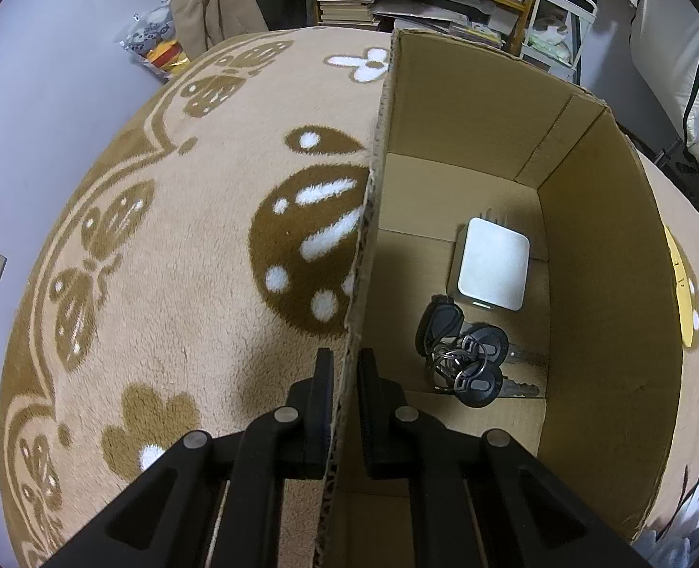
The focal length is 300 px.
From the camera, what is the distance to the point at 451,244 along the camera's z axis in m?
0.19

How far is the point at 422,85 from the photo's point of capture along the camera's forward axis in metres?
0.14

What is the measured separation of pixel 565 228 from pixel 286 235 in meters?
0.20

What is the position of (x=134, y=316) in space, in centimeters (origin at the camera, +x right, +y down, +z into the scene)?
(-15.9, 2.4, 17.6)

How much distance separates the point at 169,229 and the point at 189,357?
10.3 centimetres

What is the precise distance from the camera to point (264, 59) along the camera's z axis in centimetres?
28.8

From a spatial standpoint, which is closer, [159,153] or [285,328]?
[285,328]

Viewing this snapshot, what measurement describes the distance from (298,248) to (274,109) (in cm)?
15.3

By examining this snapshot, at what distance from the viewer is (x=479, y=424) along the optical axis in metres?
0.15

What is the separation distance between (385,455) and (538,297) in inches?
6.61

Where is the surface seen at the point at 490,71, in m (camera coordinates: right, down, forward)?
(0.079, -0.117, 0.118)

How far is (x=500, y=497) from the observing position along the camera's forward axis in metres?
0.05

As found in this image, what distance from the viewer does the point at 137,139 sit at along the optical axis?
0.832ft

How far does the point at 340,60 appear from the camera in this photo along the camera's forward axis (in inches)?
10.55

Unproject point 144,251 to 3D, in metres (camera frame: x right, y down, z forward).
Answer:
(-0.162, -0.026, 0.193)

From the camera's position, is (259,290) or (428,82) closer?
(428,82)

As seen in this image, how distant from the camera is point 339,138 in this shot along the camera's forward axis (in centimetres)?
21.8

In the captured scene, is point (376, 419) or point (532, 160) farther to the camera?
point (532, 160)

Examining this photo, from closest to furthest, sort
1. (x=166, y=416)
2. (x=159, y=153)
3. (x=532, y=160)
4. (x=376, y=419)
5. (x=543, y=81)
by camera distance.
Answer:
(x=376, y=419) < (x=543, y=81) < (x=166, y=416) < (x=532, y=160) < (x=159, y=153)

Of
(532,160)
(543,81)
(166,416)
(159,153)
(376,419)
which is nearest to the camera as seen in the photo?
(376,419)

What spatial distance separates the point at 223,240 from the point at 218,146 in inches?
4.02

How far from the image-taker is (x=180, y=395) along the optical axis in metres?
0.16

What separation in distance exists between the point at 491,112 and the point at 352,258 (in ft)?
0.43
